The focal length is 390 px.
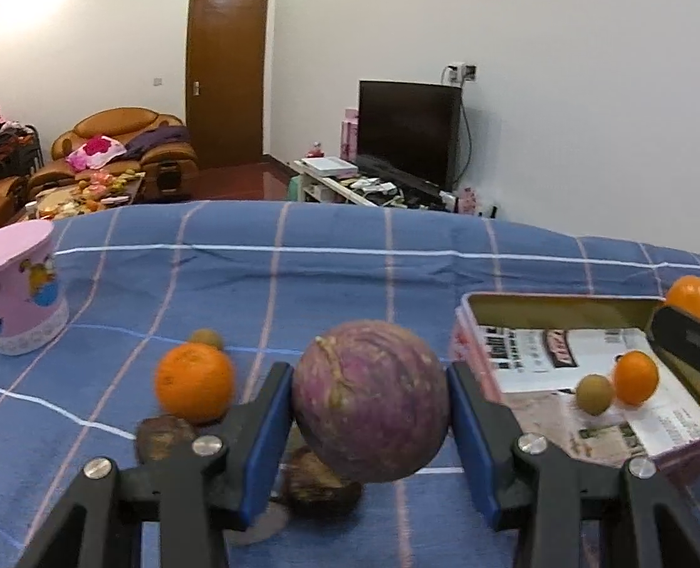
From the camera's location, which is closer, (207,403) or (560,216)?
(207,403)

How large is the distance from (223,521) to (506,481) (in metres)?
0.06

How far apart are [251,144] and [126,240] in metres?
4.24

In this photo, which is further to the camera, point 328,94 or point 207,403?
point 328,94

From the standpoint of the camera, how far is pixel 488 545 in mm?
138

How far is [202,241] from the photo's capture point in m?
0.31

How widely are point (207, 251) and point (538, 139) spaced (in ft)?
4.30

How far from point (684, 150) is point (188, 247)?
1213 millimetres

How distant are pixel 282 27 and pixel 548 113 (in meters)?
3.35

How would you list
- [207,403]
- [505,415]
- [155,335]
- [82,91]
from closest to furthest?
1. [505,415]
2. [207,403]
3. [155,335]
4. [82,91]

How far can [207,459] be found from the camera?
70 mm

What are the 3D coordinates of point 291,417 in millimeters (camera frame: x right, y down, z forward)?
(-17, 38, 104)

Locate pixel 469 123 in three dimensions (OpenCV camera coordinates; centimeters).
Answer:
(51.5, -70.0, 150.8)

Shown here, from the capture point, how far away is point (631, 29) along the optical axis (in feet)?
2.45

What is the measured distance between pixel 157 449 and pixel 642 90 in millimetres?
1338

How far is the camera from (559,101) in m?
1.09

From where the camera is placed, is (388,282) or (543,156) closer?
(388,282)

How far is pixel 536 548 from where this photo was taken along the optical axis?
0.04 metres

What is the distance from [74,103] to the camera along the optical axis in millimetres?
2896

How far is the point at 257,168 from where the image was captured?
412.0 centimetres

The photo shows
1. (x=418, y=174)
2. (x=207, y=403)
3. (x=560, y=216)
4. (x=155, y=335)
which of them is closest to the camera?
(x=207, y=403)

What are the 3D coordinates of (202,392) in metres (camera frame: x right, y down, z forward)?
(-0.078, 0.057, 0.186)

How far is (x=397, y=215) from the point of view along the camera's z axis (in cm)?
32.3
